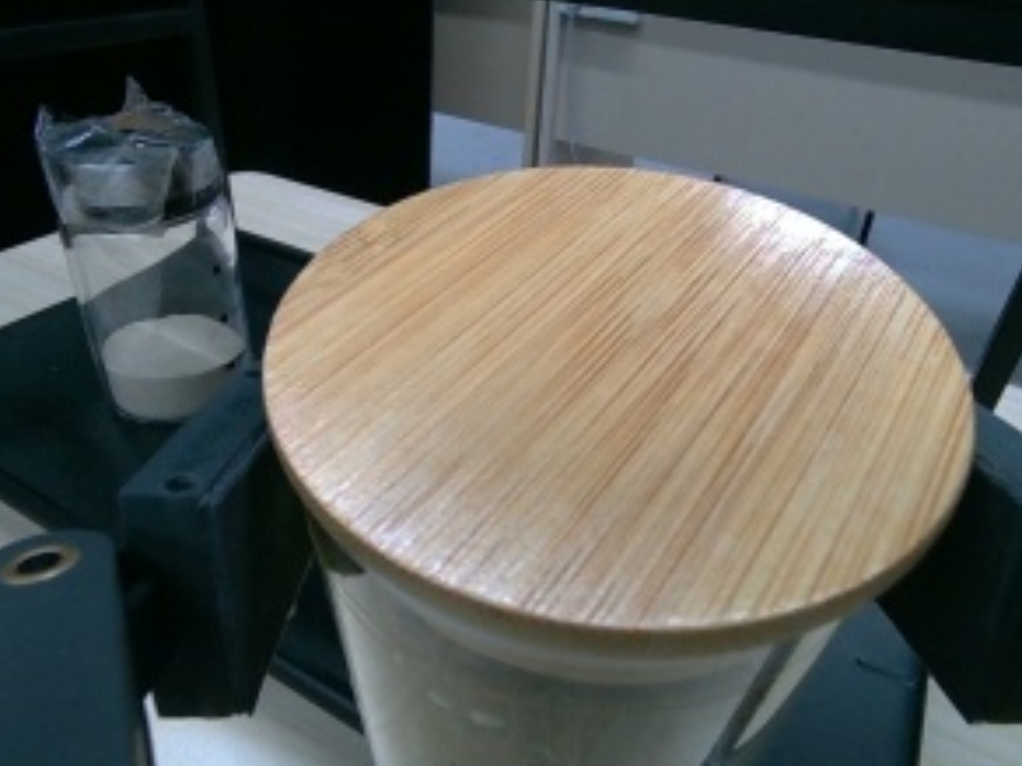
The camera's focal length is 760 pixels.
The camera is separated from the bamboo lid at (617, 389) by 6.0 cm.
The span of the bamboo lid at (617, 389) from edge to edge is 5.5 cm.
